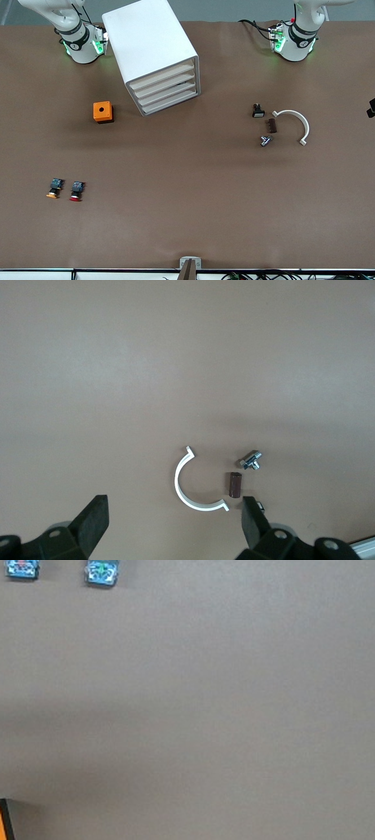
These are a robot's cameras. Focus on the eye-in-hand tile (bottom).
### what is distance of the point at (133,564) to the camera
58.9 cm

### please estimate depth for the point at (354,564)
61.5 cm

### Please give distance of the point at (61,745) from the point at (133,564).
23.8 cm

### distance camera the point at (173,755)
62.9 cm

